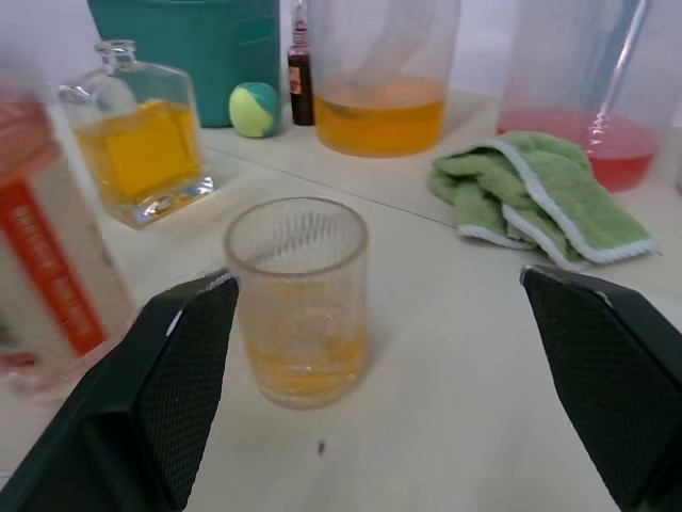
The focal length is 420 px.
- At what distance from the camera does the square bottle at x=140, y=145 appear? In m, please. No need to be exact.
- About 0.35m.
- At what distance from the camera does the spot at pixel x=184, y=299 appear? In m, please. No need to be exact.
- About 0.07m.
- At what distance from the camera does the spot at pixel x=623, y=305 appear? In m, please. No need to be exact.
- About 0.07m.
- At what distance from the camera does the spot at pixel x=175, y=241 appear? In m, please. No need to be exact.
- About 0.35m.
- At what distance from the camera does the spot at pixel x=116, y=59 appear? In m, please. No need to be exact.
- About 0.33m.
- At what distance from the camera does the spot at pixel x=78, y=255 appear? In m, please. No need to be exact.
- About 0.17m.
